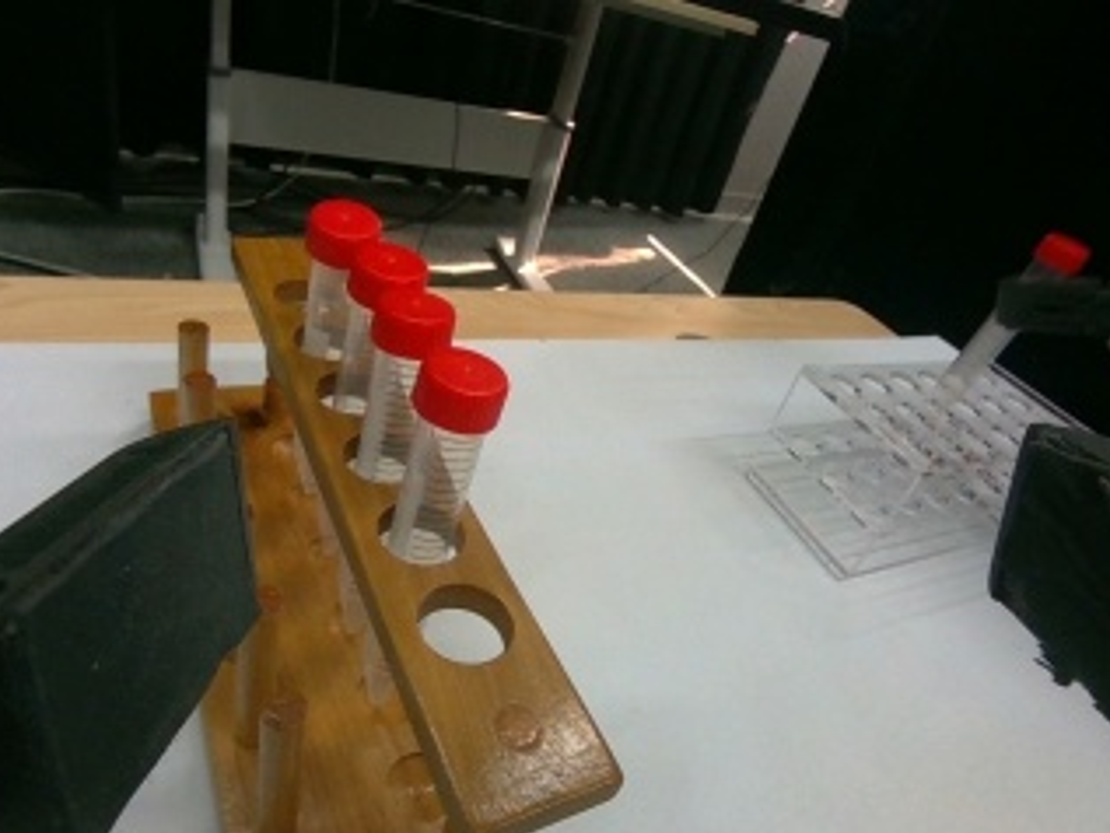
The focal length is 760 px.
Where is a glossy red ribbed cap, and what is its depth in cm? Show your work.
Pixel: (411, 323)
Opposite edges: (372, 325), (453, 325)
Apparent size = 453 − 372 = 81 px
Real size ≈ 2.0 cm
Depth = focal length × real size ÷ apparent size = 760 × 2.0 ÷ 81 = 18.8 cm
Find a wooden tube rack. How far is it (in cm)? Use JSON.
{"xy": [474, 761], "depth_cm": 15.0}
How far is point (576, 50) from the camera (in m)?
1.674
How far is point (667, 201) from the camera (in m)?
2.652
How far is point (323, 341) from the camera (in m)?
0.241
